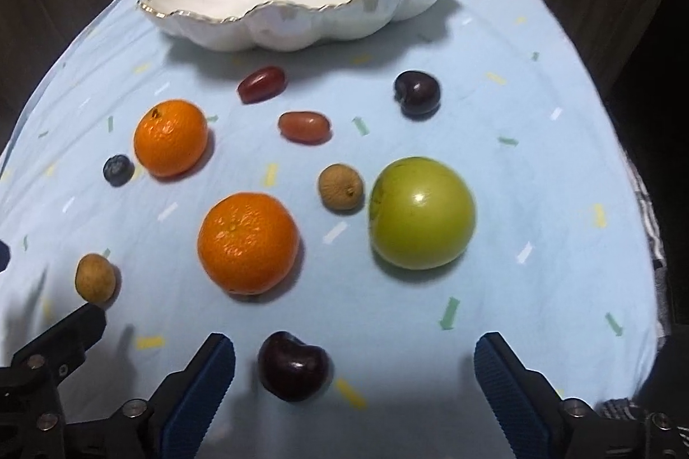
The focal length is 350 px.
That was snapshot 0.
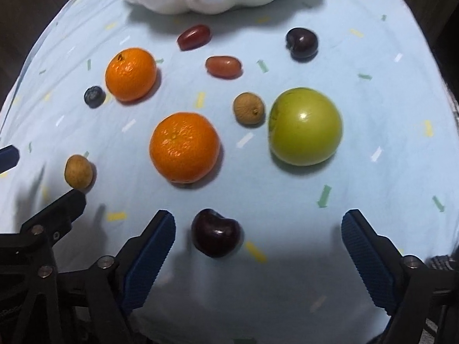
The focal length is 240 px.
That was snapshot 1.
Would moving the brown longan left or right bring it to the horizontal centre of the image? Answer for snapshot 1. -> Right
